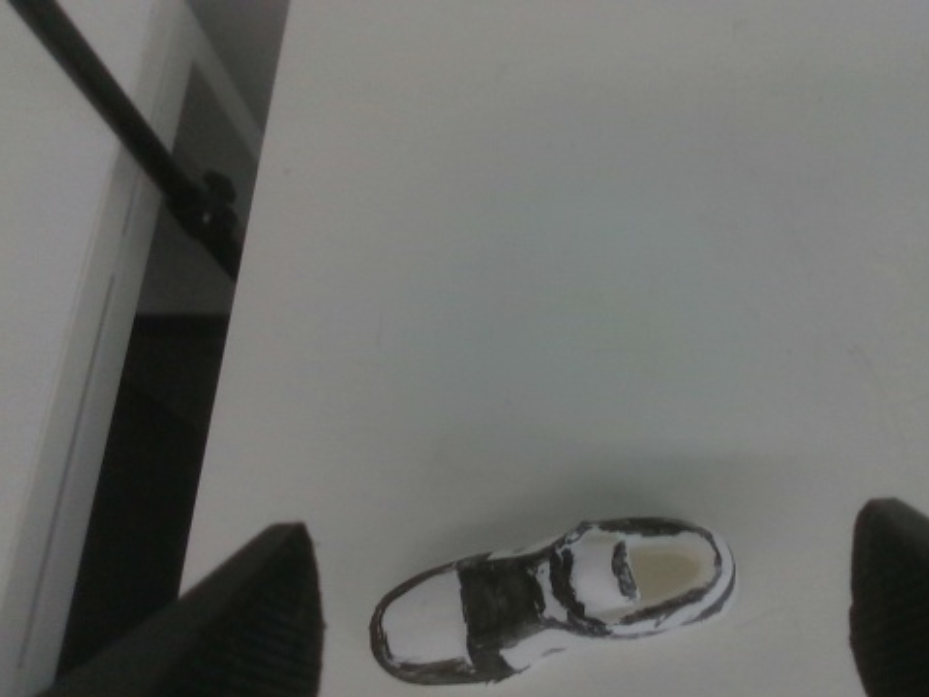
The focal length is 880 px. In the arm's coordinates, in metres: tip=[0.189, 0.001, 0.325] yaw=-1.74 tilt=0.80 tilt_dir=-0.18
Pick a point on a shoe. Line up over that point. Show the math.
Shoe: at (631, 577)
Spot straight below the gripper: below the picture
Gap right in the picture ≈ 0.021 m
Gap up in the picture ≈ 0.042 m
Picture right, in the arm's axes = (cos(yaw), sin(yaw)) = (cos(-1.74), sin(-1.74)) = (-0.168, -0.986)
Picture up, in the arm's axes = (-sin(yaw), cos(yaw)) = (0.986, -0.168)
Move = gap right × picture right + gap up × picture up = 0.021 × (-0.168, -0.986) + 0.042 × (0.986, -0.168) = (0.038, -0.028) m
New position = tip + move = (0.189, 0.001) + (0.038, -0.028) = (0.227, -0.027) m
Distance to move = √(0.038² + (-0.028)²) = 0.047 m
Lined up to begin with (within 0.02 m)? 0.047 ≥ 0.02, so no
